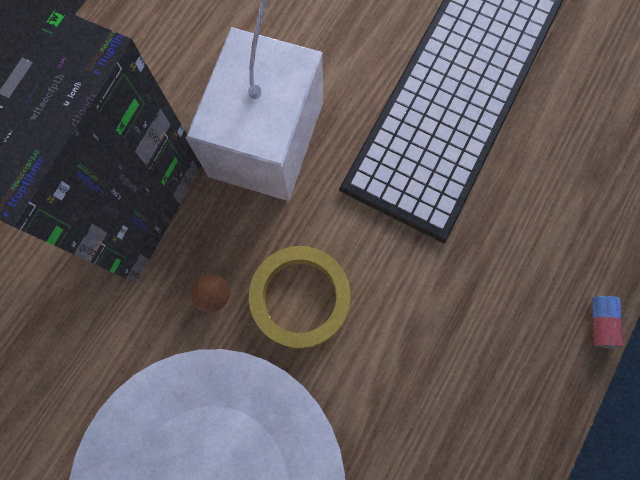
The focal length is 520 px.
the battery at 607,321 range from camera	0.523 meters
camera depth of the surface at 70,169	0.368 meters
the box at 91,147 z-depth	0.381 meters
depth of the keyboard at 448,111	0.589 meters
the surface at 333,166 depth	0.592 meters
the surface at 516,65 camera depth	0.603 meters
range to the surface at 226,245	0.570 meters
